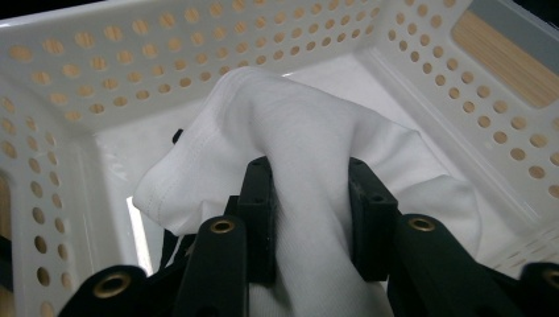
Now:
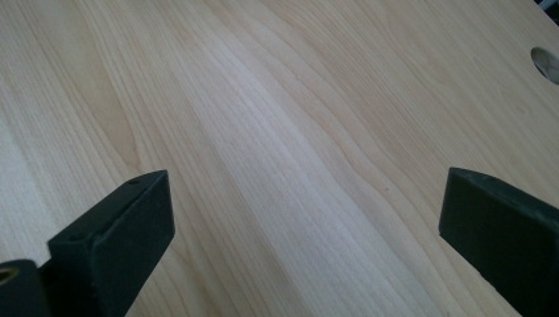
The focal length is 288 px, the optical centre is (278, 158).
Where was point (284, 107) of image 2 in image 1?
out of view
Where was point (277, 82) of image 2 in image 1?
out of view
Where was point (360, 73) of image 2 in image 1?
out of view
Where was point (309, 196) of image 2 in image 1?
out of view
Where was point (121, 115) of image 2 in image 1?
out of view
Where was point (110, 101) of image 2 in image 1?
out of view
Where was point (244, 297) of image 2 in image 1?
out of view
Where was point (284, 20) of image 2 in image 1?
out of view
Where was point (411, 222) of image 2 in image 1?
out of view
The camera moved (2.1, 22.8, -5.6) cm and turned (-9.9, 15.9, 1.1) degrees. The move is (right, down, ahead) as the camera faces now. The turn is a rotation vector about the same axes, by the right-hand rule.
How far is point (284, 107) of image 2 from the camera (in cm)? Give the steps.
Same point in image 1: out of view, so can't triangulate
Depth by eye ≈ 18.2 cm
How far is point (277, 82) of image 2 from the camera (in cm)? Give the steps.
Same point in image 1: out of view, so can't triangulate
Depth by eye ≈ 18.8 cm
